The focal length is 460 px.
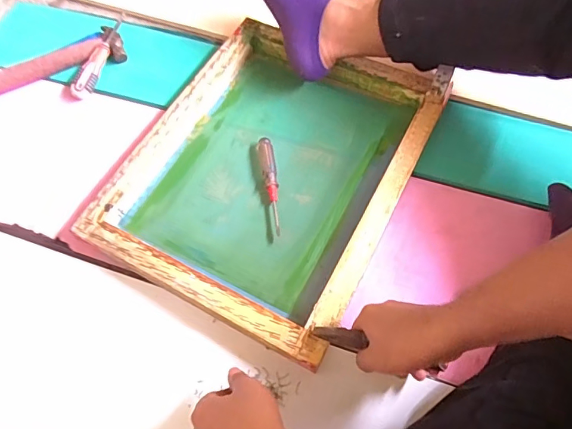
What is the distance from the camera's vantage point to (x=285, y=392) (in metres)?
0.539

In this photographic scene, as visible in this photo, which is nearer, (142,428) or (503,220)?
(142,428)

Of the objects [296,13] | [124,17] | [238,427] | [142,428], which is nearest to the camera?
[238,427]

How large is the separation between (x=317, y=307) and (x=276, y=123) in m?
0.309

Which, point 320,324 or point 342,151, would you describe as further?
point 342,151

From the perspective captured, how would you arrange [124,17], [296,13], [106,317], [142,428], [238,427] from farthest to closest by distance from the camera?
1. [124,17]
2. [296,13]
3. [106,317]
4. [142,428]
5. [238,427]

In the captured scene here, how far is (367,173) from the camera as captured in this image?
0.673 meters

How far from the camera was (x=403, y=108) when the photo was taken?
2.351 ft

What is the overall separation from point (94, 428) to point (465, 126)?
0.653 metres

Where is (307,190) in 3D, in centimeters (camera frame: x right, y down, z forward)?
(3.1, -3.4, 66.5)

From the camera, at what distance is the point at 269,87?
75.4 centimetres

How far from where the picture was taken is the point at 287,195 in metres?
0.657

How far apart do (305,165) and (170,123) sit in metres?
0.214

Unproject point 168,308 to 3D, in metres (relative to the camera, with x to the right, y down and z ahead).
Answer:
(-0.153, 0.123, 0.591)

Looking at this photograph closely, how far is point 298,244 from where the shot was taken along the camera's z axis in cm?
62.3

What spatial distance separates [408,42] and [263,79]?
252 mm

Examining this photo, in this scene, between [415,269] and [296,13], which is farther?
[296,13]

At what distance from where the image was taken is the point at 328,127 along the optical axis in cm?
71.7

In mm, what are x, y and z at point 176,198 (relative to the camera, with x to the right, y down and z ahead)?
(-161, -23, 668)

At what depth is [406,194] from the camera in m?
0.643

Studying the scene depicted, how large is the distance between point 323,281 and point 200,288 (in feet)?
0.525

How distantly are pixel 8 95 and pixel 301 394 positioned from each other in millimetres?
661

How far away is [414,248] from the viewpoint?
616 mm
